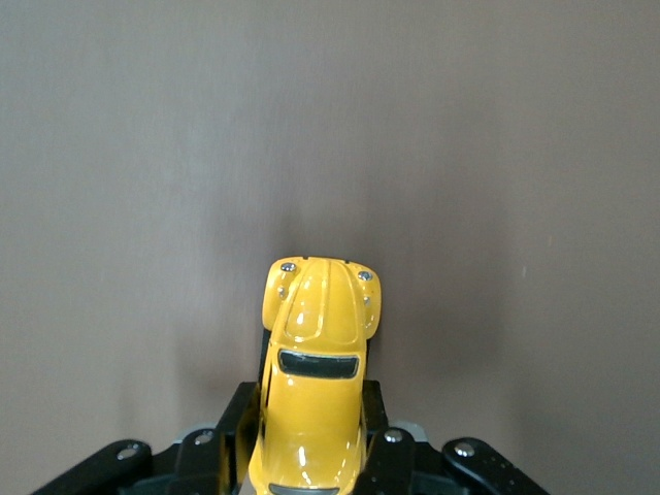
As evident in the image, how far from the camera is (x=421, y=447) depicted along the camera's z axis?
119mm

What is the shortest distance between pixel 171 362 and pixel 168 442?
36mm

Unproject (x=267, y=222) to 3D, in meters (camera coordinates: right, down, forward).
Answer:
(-0.028, -0.013, 0.174)

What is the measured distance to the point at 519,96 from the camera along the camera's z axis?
0.180 metres

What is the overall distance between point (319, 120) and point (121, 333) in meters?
0.126

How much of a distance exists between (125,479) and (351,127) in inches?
5.81

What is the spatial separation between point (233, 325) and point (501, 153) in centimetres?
14.2

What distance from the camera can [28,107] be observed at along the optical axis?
165 mm

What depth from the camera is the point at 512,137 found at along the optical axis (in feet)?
0.592

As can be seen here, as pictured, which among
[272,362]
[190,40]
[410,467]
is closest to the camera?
[410,467]

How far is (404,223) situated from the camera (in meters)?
0.178

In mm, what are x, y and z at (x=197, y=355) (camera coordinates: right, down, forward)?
(-59, 45, 173)

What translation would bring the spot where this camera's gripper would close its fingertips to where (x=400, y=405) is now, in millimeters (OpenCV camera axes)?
(41, 7, 16)

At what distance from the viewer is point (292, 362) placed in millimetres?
139

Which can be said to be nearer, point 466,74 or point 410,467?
point 410,467

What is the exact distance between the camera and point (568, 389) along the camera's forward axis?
18.6 centimetres

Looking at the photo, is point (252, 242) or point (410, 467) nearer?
point (410, 467)

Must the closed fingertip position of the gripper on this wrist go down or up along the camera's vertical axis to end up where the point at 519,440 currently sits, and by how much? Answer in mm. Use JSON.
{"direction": "down", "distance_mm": 26}

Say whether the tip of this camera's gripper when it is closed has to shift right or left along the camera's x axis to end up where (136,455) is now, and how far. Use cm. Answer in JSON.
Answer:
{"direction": "left", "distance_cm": 4.3}

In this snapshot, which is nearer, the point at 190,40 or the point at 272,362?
the point at 272,362

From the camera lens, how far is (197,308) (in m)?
0.173

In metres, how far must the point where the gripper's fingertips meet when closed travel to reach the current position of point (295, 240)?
0.068

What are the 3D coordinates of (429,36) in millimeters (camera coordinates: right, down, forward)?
(43, -96, 176)

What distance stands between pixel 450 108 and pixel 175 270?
0.459 feet

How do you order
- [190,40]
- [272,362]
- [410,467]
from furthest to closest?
[190,40], [272,362], [410,467]

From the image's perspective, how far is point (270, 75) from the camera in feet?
0.563

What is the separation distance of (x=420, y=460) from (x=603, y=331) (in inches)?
5.08
